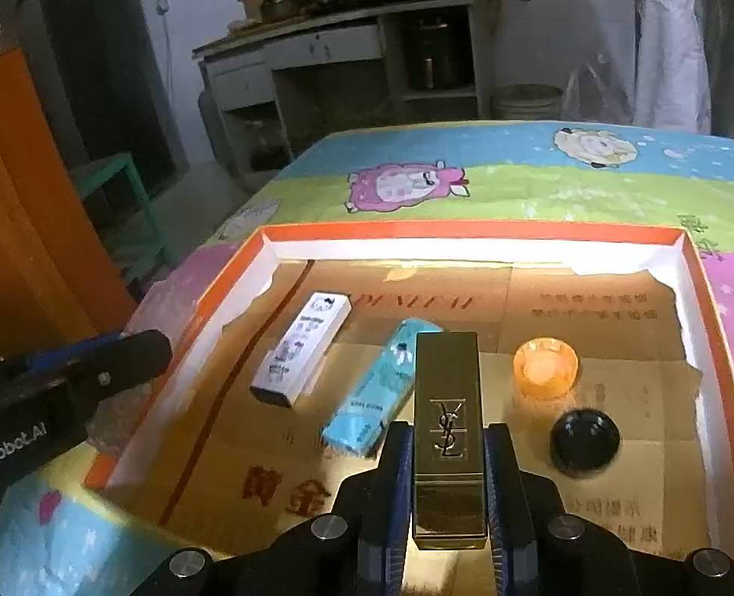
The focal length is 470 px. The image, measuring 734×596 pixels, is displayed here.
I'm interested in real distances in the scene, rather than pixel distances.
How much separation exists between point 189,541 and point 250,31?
195.1 cm

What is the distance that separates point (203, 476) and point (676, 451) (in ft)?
0.760

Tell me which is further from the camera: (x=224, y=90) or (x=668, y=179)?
(x=224, y=90)

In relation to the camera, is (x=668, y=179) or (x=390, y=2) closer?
(x=668, y=179)

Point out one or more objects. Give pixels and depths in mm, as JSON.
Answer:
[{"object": "black cap", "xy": [585, 440], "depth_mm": 174}, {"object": "gold YSL lipstick box", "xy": [450, 425], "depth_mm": 115}, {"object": "white box", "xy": [303, 348], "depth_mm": 257}, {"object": "teal box", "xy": [378, 387], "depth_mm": 223}]

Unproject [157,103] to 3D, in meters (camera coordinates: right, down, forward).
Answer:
(-1.388, -1.222, 2.622)

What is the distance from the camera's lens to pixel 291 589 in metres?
0.063

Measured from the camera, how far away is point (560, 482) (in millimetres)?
174

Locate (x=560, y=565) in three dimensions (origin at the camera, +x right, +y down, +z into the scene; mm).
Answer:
(32, 47, 67)

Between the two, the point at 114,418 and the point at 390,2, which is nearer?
the point at 114,418

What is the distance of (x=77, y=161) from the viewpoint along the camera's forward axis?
2191mm

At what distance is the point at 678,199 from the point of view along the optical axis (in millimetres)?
323

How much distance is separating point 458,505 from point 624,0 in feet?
7.001

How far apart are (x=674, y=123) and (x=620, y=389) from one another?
4.290 ft

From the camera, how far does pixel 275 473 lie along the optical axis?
21.7cm

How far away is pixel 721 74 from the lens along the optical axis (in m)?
1.071

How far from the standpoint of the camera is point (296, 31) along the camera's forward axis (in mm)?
1601

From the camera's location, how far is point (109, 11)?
2.102 m
